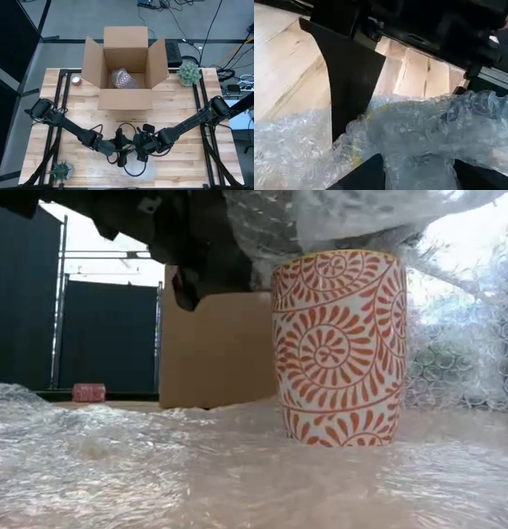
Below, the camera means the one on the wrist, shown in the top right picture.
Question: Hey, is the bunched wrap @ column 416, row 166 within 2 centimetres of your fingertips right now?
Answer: Yes.

